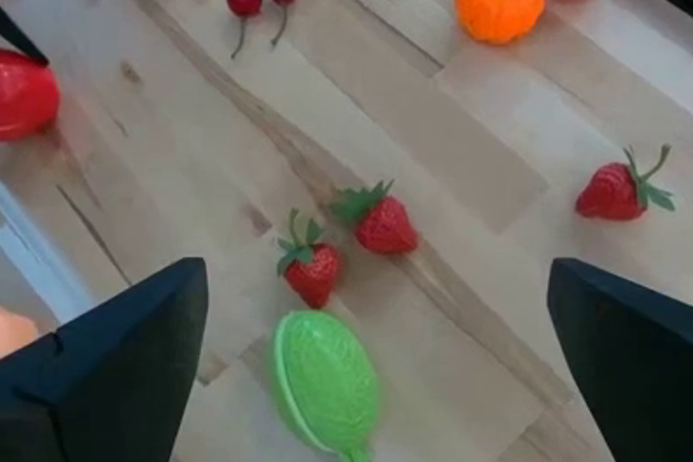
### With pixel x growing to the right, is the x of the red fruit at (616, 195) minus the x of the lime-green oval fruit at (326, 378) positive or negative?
Positive

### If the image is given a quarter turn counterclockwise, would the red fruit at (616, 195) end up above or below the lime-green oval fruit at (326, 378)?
Above

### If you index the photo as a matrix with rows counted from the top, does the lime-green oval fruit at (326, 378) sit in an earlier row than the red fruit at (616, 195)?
No

